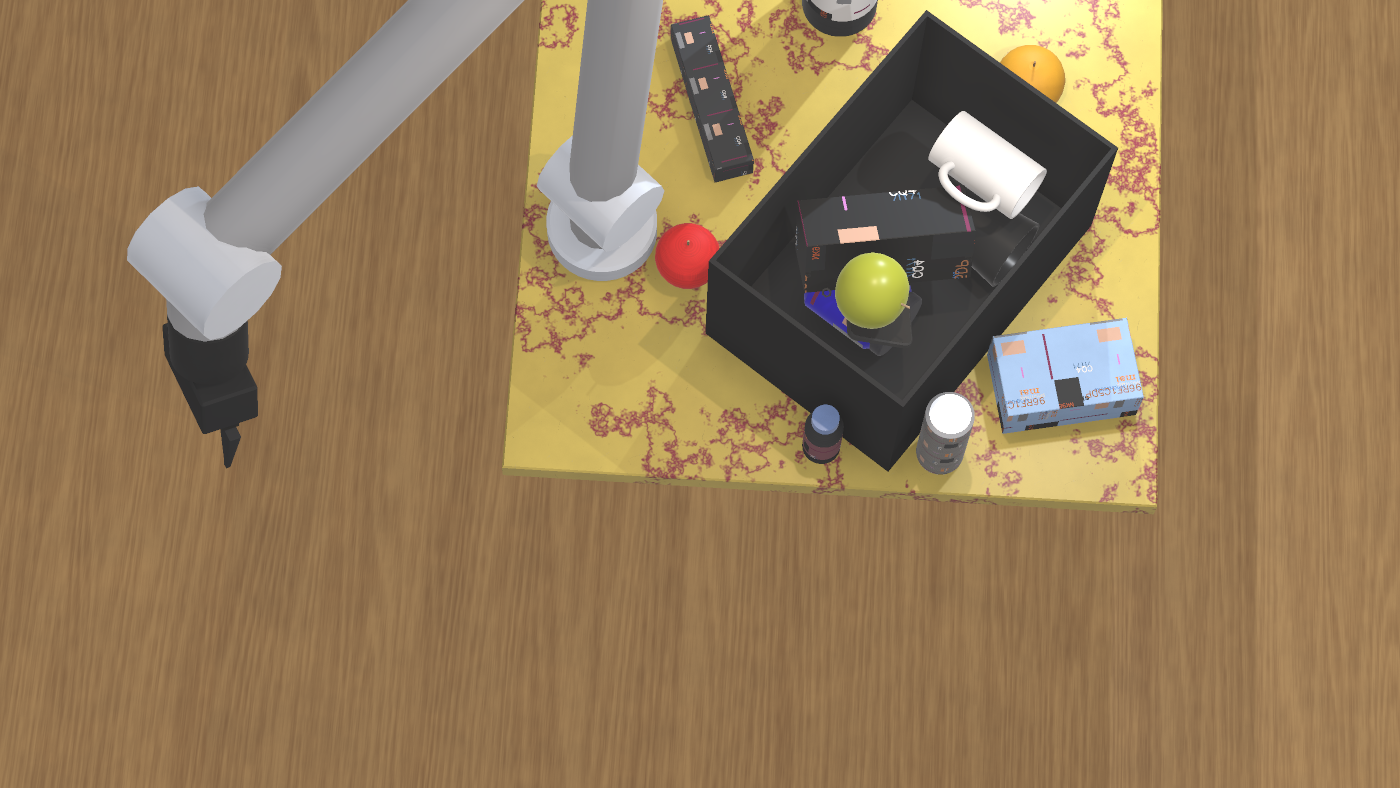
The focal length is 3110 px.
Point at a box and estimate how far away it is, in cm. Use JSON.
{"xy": [887, 229], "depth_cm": 335.7}
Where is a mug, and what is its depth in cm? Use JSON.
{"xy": [985, 167], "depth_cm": 338.6}
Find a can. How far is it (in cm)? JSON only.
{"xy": [945, 432], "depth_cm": 332.5}
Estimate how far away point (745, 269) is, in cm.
343.9
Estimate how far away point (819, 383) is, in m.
3.367
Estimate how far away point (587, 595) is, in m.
4.298
